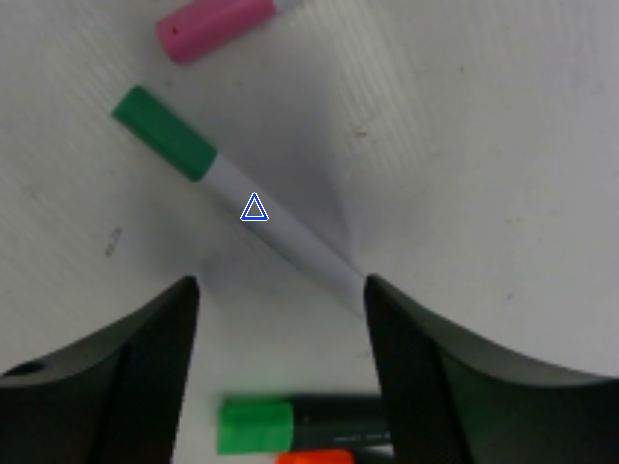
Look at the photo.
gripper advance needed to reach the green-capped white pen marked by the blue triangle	0.014 meters
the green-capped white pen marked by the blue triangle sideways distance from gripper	left by 0.009 meters
